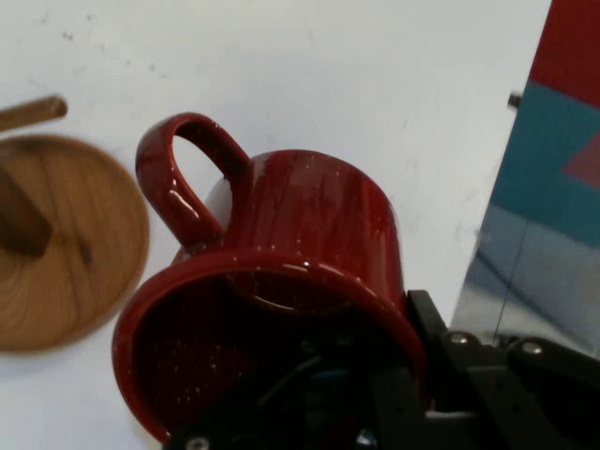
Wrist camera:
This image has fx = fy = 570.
Prompt: Is pixel (106, 175) more remote from the camera than pixel (221, 50)? Answer in JSON.
Response: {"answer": false}

Prompt: Estimate depth: pixel (78, 357). I need it in centimetres. Round it. Answer in JSON.
Response: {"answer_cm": 34}

Prompt: Which of the two, pixel (146, 211) or pixel (200, 54), is further from the camera? Answer in JSON.
Response: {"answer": "pixel (200, 54)"}

Prompt: Find the distance between pixel (39, 261) and the camera. I need it in centimetres. Round it. Answer in JSON.
Response: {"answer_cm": 35}

